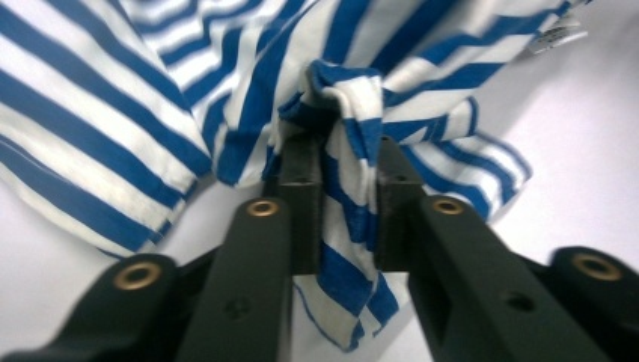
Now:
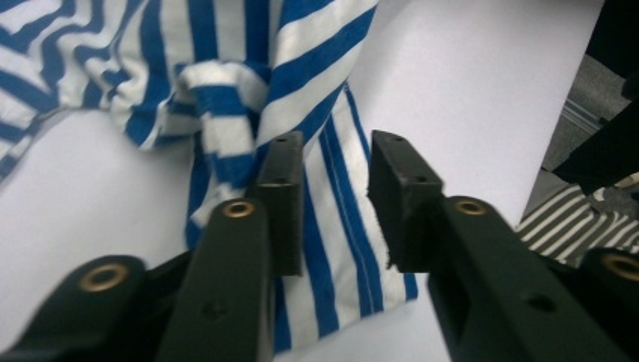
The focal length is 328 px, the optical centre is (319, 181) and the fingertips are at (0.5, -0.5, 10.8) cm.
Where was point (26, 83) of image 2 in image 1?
[189, 145]
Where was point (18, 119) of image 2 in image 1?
[179, 184]
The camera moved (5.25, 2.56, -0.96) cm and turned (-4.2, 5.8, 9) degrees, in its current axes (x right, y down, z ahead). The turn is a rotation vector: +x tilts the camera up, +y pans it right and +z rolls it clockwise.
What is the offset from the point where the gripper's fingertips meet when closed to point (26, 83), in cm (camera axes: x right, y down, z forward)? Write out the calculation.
Same point in image 1: (189, 145)
Lens distortion: small
With the camera's turn undone = (189, 145) rotated by (4.2, -5.8, -9) degrees = (141, 143)
Parallax in x = 141 − 26 = 115 px
Pixels from centre = 141 − 319 = -178 px
Depth = (focal length × move right − pixels from centre × move ahead) / parallax = (328 × 5.25 − (-178) × (-0.96)) / 115 = (1722 − 170.88) / 115 = 1551.12 / 115 = 13.5 cm
Right of the camera ≈ -12.2 cm
Down from the camera ≈ -4.1 cm
From the fingertips = (right, down, depth) − fingertips = (-12.2, -4.1, 13.5) − (0.5, -0.5, 10.8) = (-12.7, -3.6, 2.7) cm
Between the fingers? no
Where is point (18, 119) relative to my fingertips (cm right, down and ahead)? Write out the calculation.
Same point in image 1: (179, 184)
Lens distortion: small
With the camera's turn undone = (179, 184) rotated by (4.2, -5.8, -9) degrees = (138, 185)
Parallax in x = 138 − 18 = 120 px
Pixels from centre = 138 − 319 = -181 px
Depth = (focal length × move right − pixels from centre × move ahead) / parallax = (328 × 5.25 − (-181) × (-0.96)) / 120 = (1722 − 173.76) / 120 = 1548.24 / 120 = 12.9 cm
Right of the camera ≈ -12.0 cm
Down from the camera ≈ -2.4 cm
From the fingertips = (right, down, depth) − fingertips = (-12.0, -2.4, 12.9) − (0.5, -0.5, 10.8) = (-12.5, -1.9, 2.1) cm
Between the fingers? no
